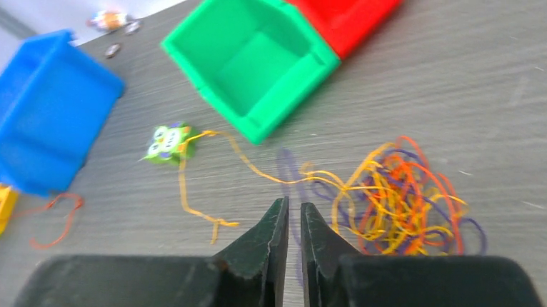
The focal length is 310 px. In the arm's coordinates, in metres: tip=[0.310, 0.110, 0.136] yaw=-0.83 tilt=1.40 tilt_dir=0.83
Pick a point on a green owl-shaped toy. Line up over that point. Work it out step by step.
Green owl-shaped toy: pixel (168, 146)
Going straight down, the gripper lands at: (363, 259)
Error right in the picture ≈ -0.228 m
Error up in the picture ≈ 0.155 m
Picture right, in the arm's axes = (cos(yaw), sin(yaw)) = (cos(-0.83), sin(-0.83)) = (0.675, -0.738)
Picture up, in the arm's axes = (-sin(yaw), cos(yaw)) = (0.738, 0.675)
Move = error right × picture right + error up × picture up = -0.228 × (0.675, -0.738) + 0.155 × (0.738, 0.675) = (-0.040, 0.273) m
Goal = tip + move = (0.310, 0.110) + (-0.040, 0.273) = (0.270, 0.383) m
Distance to move = √((-0.040)² + 0.273²) = 0.276 m
Lined up before moving (within 0.02 m)? 0.276 ≥ 0.02, so no
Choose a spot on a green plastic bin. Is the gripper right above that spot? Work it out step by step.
Green plastic bin: pixel (246, 46)
Going straight down, the gripper lands at: (363, 259)
Error right in the picture ≈ -0.131 m
Error up in the picture ≈ 0.294 m
Picture right, in the arm's axes = (cos(yaw), sin(yaw)) = (cos(-0.83), sin(-0.83)) = (0.675, -0.738)
Picture up, in the arm's axes = (-sin(yaw), cos(yaw)) = (0.738, 0.675)
Move = error right × picture right + error up × picture up = -0.131 × (0.675, -0.738) + 0.294 × (0.738, 0.675) = (0.129, 0.295) m
Goal = tip + move = (0.310, 0.110) + (0.129, 0.295) = (0.439, 0.405) m
Distance to move = √(0.129² + 0.295²) = 0.322 m
Lined up (within 0.02 m)? 0.322 ≥ 0.02, so no
